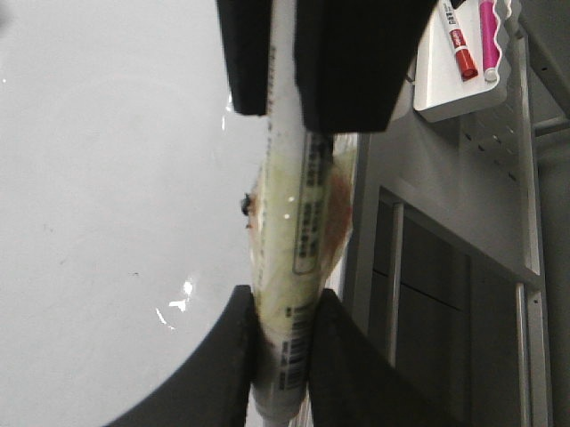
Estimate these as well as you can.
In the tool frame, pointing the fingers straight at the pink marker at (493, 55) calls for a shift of 0.21 meters right and 0.05 meters up.
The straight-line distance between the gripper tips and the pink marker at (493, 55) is 0.41 meters.
